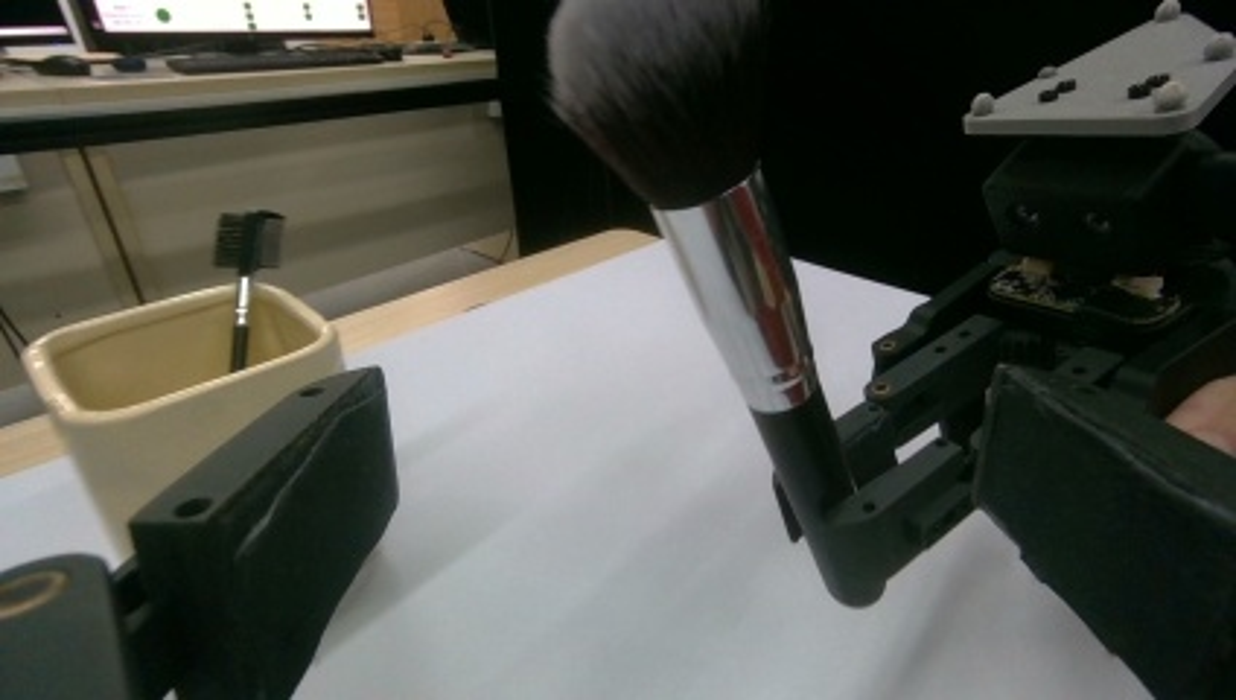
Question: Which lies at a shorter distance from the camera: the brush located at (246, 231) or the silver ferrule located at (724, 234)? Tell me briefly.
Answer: The silver ferrule is nearer.

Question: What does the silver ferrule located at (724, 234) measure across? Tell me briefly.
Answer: Probably around 1.8 centimetres.

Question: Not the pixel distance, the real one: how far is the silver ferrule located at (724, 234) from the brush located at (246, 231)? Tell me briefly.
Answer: Looks like 22.2 centimetres.

